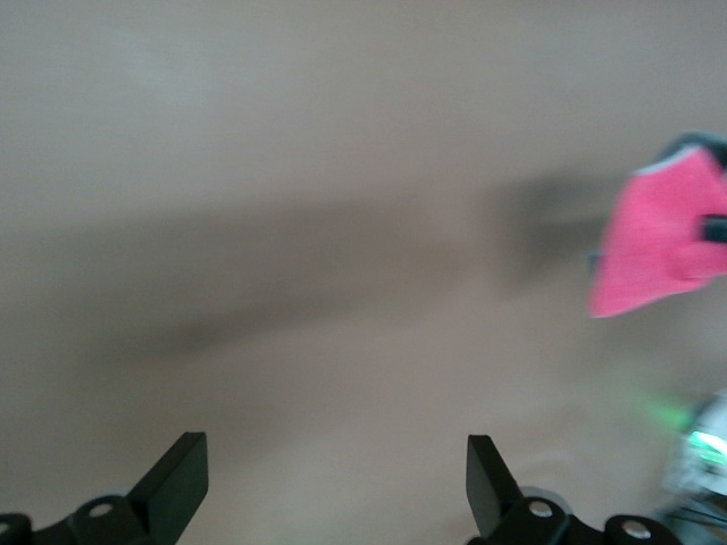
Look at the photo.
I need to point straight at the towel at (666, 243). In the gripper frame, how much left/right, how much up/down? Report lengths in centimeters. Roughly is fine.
right 25, then up 7

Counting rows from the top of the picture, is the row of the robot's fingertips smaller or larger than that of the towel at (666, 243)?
Larger.

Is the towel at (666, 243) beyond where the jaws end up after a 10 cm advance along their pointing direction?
Yes.

